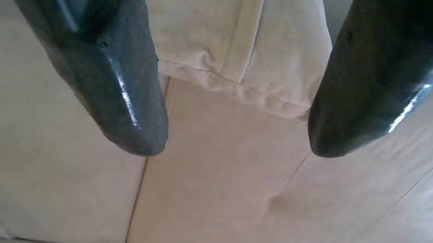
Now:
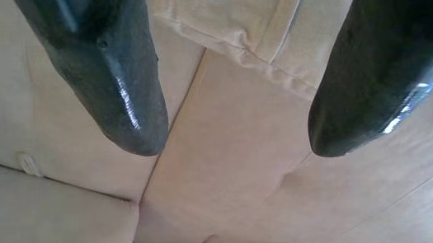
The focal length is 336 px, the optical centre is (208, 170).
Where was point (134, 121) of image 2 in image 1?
on the gripper
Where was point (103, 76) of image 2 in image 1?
on the gripper
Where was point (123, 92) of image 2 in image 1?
on the gripper
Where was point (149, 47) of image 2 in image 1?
on the gripper
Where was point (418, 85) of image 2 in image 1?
on the gripper
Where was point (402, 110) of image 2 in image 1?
on the gripper
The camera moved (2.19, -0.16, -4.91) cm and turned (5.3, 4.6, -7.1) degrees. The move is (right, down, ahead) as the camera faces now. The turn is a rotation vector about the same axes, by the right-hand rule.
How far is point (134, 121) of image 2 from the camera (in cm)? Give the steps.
In image 1: it moves with the camera, so can't triangulate
Estimated depth ≈ 7.4 cm
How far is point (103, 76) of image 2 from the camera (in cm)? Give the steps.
In image 1: it moves with the camera, so can't triangulate
Estimated depth ≈ 6.1 cm
